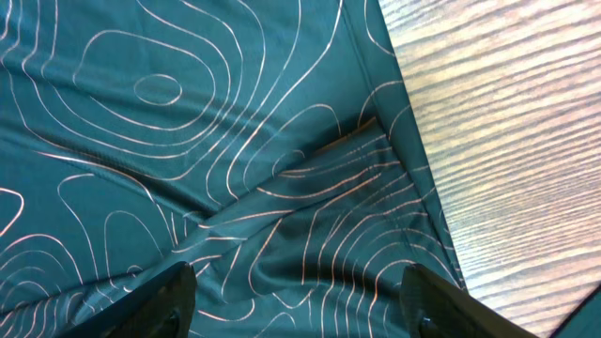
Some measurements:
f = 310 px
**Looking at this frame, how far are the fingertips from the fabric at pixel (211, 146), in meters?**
0.129 m

